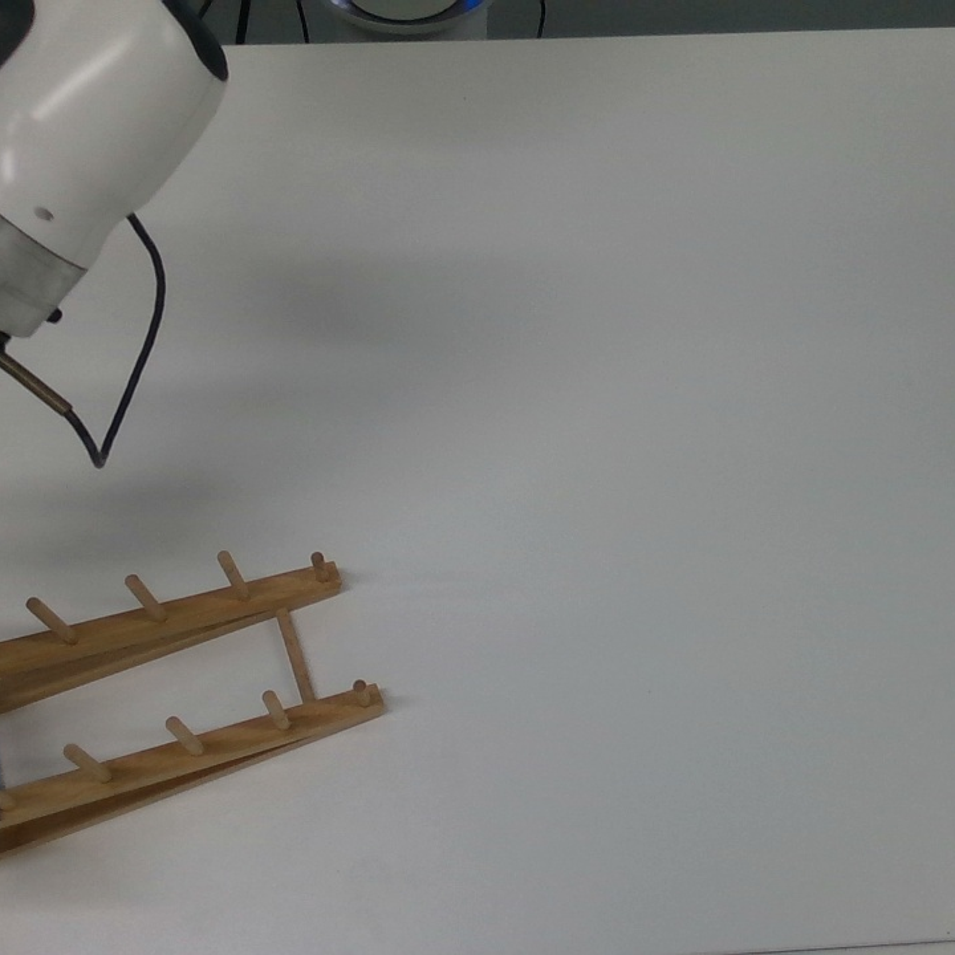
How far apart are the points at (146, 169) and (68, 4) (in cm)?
7.9
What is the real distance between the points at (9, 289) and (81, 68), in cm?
10.8
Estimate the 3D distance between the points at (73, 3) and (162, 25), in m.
0.04
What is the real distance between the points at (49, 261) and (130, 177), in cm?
5.6
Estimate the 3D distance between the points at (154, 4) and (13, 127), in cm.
8.5
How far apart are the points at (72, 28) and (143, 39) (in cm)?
3.3
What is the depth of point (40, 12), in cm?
54.5
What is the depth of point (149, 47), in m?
0.54
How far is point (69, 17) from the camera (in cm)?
53.9
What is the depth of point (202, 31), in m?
0.56
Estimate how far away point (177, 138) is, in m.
0.57
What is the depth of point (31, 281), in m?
0.56
